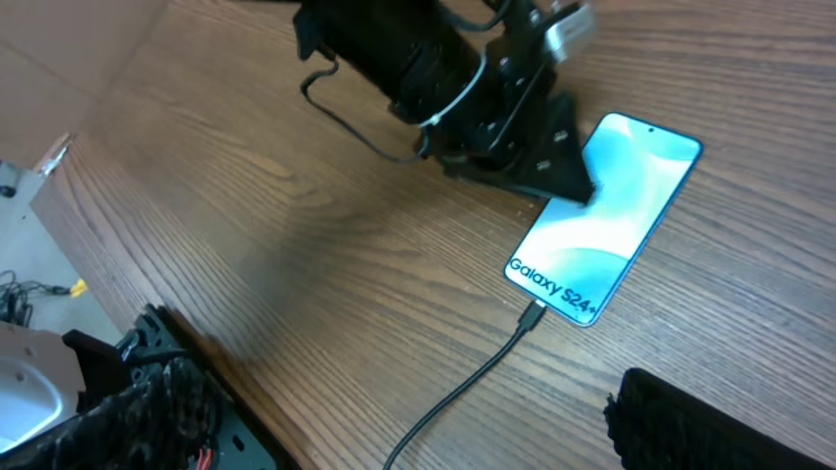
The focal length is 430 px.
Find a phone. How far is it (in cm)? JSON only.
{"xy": [572, 259], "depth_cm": 31.0}
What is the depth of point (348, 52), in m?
0.211
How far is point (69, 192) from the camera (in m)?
0.641
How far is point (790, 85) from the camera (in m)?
0.293
